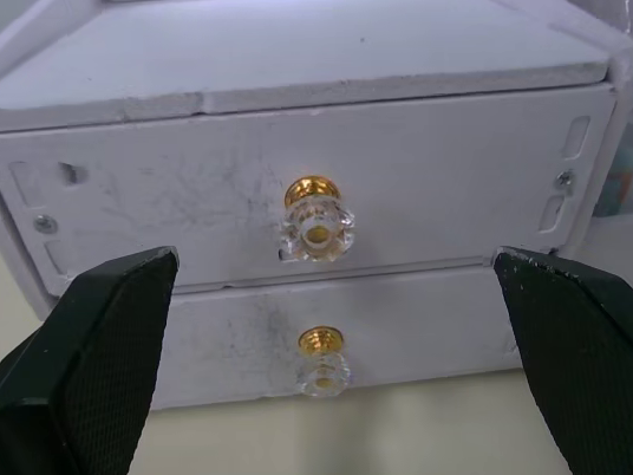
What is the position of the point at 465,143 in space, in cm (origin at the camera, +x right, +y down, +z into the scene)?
(3.6, -2.3, 11.3)

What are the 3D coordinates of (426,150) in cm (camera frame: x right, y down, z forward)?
(2.6, -2.1, 11.2)

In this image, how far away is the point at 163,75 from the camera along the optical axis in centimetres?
11.4

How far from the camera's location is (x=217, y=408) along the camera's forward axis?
0.18 meters

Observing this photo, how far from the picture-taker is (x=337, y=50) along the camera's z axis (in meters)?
0.13

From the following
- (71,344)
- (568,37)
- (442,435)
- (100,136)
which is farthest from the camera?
(442,435)

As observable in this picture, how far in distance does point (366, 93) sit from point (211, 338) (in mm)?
85

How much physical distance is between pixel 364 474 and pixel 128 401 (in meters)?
0.11

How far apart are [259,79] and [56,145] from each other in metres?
0.05

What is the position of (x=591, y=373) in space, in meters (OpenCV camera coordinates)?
(0.042, 0.021, 0.072)

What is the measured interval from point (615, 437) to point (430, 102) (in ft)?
0.24

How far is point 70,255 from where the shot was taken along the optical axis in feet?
0.39

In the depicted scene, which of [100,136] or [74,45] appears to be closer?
[100,136]

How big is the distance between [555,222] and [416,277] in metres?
0.04

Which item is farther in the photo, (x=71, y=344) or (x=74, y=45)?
(x=74, y=45)

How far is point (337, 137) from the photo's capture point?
108mm

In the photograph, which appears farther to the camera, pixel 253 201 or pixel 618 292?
pixel 253 201

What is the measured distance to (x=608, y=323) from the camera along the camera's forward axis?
0.224 ft

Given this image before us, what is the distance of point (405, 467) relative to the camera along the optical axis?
16.0 cm

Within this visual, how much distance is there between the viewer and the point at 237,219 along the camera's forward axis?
11.7cm

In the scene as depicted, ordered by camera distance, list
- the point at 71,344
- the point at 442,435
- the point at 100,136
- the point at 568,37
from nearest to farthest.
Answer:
1. the point at 71,344
2. the point at 100,136
3. the point at 568,37
4. the point at 442,435

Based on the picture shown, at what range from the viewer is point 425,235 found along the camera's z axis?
0.13 metres

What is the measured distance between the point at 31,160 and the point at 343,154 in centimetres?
7.4
